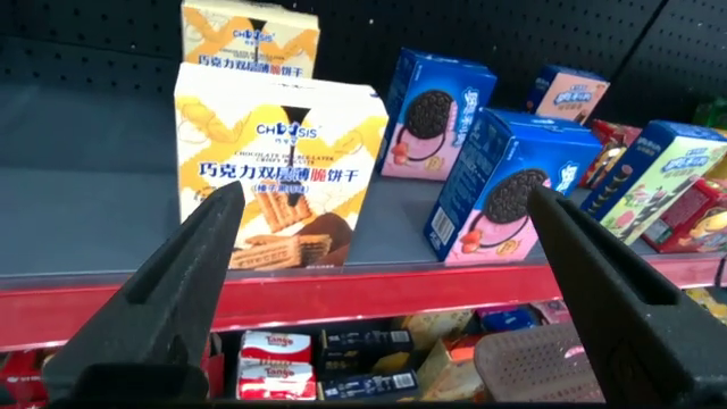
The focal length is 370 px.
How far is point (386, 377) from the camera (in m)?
0.572
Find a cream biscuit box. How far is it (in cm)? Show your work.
Position in the image: (281, 134)
Edge pixels: (178, 161), (367, 185)
Size in the image = √((367 − 178)² + (185 − 161)²) = 191 px
True size ≈ 11.6 cm
Depth = focal length × true size / size in the image = 370 × 11.6 / 191 = 22.5 cm
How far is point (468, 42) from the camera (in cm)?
53.7
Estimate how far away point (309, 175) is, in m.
0.234
